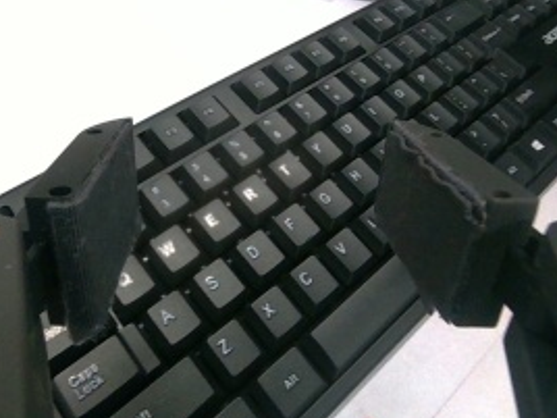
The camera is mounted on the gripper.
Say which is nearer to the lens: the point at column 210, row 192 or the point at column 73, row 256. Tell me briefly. Going with the point at column 73, row 256.
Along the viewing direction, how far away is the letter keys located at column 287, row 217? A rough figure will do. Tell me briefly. Somewhere near 7 in.
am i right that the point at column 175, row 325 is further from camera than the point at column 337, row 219 No.
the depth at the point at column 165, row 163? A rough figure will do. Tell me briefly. The point at column 165, row 163 sits about 7 in away.
